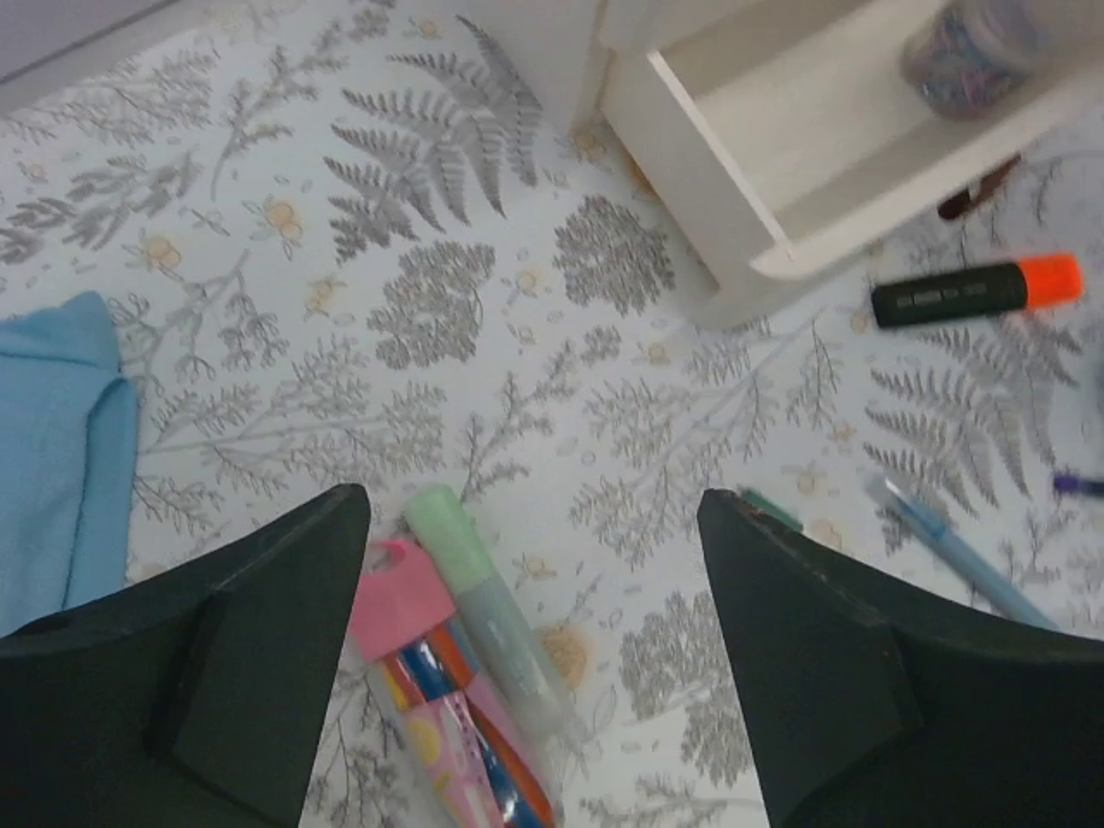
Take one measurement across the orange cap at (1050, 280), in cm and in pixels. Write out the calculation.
Physical size: about 2.4 cm
Edges: (1046, 256), (1055, 302)
Size in the image = sqrt((1055 - 1046)^2 + (302 - 256)^2) = 47 px
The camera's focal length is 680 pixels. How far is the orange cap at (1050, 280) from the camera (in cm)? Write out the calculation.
Distance = focal length * physical size / size in the image = 680 * 2.4 / 47 = 34.7 cm
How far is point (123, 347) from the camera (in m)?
0.306
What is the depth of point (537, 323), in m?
0.327
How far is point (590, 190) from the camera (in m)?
0.339
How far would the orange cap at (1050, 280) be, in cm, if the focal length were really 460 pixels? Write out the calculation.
Distance = focal length * physical size / size in the image = 460 * 2.4 / 47 = 23.5 cm
